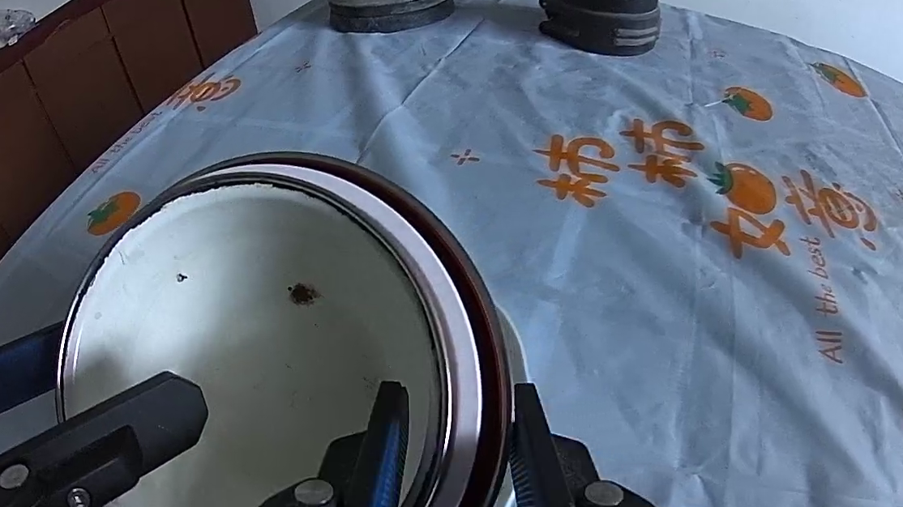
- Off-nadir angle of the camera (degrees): 43
